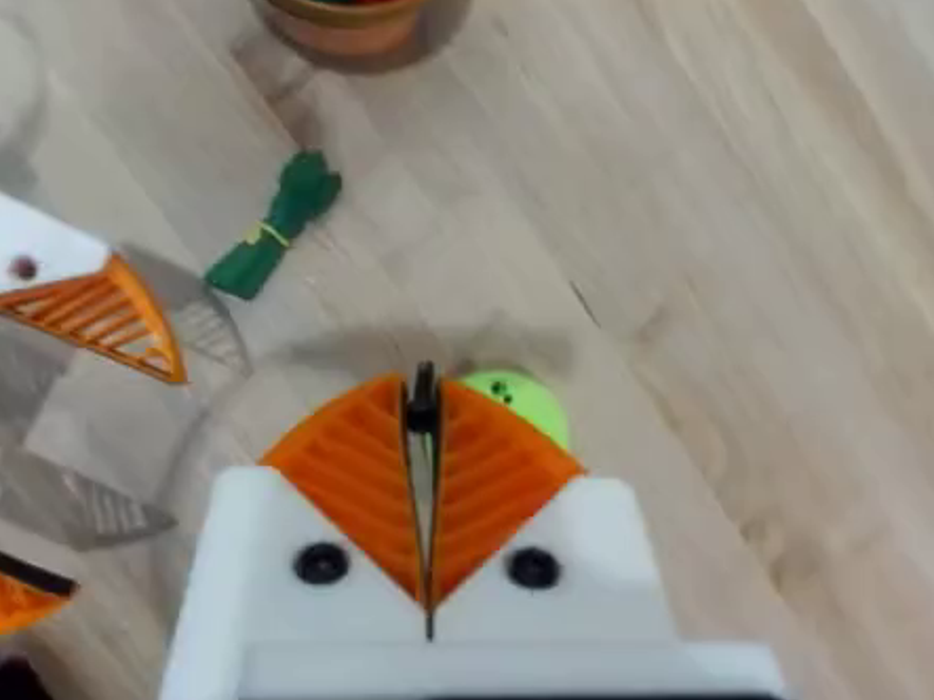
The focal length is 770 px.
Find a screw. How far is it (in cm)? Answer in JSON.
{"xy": [321, 561], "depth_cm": 14.3}
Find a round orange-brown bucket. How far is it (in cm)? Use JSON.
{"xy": [336, 28], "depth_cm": 40.3}
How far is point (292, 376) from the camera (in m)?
0.47
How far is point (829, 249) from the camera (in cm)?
50.8
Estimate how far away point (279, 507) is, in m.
0.16
